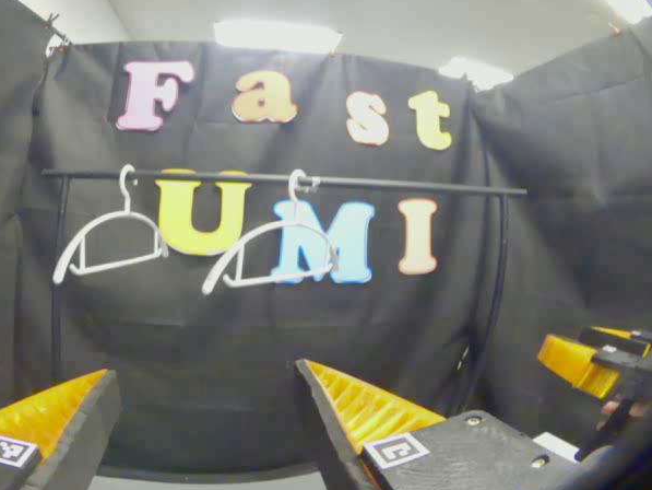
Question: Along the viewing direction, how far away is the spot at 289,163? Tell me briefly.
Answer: Seen from the camera, the spot at 289,163 lies at a depth of 116.5 centimeters.

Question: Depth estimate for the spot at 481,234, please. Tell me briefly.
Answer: The spot at 481,234 lies at roughly 135.5 centimeters from the camera.

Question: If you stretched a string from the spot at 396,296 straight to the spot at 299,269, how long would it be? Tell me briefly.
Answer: A string stretched from the spot at 396,296 to the spot at 299,269 would measure 39.3 centimeters.

